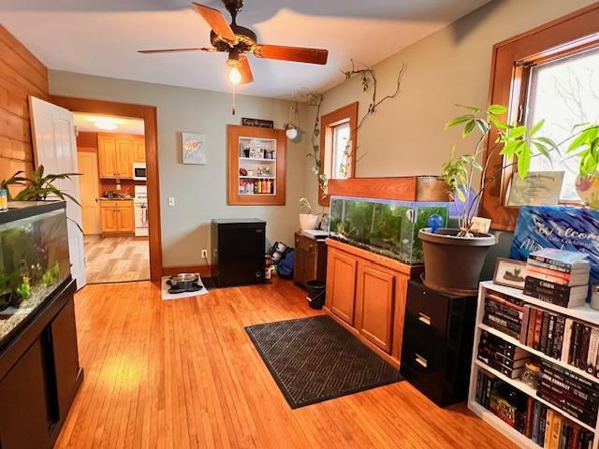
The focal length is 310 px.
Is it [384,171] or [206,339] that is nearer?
[206,339]

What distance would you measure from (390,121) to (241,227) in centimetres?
213

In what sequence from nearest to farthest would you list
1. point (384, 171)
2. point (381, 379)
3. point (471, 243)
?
point (471, 243) → point (381, 379) → point (384, 171)

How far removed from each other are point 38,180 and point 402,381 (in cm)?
270

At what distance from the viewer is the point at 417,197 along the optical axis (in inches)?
82.2

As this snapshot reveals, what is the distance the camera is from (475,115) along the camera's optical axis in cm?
219

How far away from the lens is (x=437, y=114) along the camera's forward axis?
8.24 ft

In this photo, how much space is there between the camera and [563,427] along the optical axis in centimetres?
145

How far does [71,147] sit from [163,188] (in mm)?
1065

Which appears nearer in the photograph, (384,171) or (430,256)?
(430,256)

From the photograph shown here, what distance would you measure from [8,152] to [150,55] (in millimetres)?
1513

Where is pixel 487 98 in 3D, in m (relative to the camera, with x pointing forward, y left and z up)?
(2.11, -1.27, 0.85)

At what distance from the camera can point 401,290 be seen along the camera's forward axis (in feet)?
7.20

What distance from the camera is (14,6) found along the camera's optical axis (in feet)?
7.38

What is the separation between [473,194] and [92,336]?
3.24 m

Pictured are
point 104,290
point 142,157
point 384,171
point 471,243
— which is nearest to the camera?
point 471,243

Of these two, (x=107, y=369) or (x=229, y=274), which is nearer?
(x=107, y=369)

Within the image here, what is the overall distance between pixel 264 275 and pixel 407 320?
2399mm

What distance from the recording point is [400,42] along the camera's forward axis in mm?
2711

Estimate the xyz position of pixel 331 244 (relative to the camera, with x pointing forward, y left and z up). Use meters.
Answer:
(3.01, -0.31, -0.19)

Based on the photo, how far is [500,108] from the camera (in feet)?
5.46

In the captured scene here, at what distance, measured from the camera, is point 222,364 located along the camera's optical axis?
2264 millimetres

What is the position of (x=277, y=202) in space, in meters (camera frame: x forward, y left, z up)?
(4.75, 0.33, 0.33)
